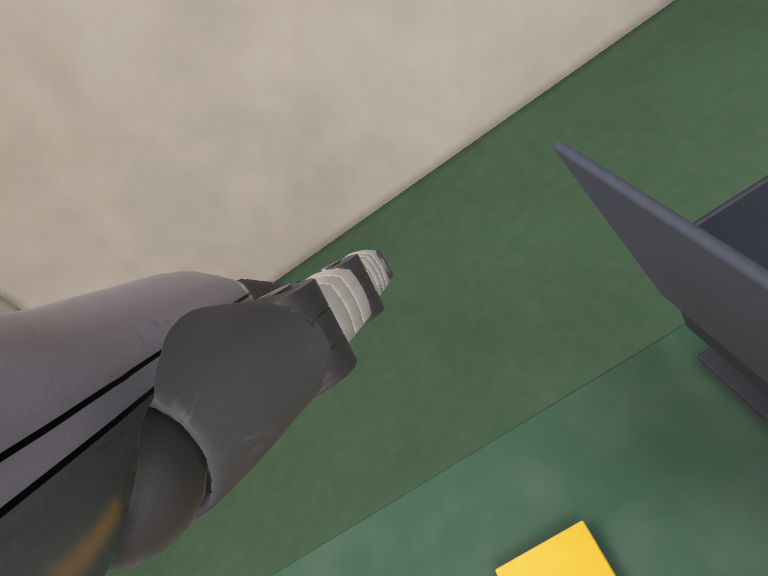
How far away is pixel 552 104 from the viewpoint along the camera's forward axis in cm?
201.7

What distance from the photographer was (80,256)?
205.3 cm

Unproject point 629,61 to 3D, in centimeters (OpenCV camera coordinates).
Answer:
(88.3, -81.5, 192.4)

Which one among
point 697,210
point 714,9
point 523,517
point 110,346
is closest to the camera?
point 110,346

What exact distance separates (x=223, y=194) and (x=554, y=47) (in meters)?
1.378

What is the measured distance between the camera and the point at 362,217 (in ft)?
7.322

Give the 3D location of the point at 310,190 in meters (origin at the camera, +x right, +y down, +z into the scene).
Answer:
(-0.291, -0.386, 2.117)

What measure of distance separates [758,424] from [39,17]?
2.045 meters

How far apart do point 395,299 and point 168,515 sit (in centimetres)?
168.0

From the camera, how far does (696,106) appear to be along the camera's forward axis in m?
1.569

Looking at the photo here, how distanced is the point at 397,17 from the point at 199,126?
79.1 cm

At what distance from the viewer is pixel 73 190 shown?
1.918 m

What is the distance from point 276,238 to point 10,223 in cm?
94.6

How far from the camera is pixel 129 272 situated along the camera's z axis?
83.96 inches

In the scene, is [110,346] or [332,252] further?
[332,252]

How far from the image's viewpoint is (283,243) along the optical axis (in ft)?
7.267

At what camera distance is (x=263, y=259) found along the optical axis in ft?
7.329

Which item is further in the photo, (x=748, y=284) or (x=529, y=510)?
(x=529, y=510)

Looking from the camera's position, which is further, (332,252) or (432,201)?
(332,252)

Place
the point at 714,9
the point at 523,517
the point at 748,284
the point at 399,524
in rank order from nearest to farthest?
the point at 748,284, the point at 523,517, the point at 399,524, the point at 714,9

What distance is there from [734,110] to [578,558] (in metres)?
1.627

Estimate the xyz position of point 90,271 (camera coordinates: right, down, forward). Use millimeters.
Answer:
(-1150, -65, 2094)

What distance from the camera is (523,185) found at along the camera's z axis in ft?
5.833
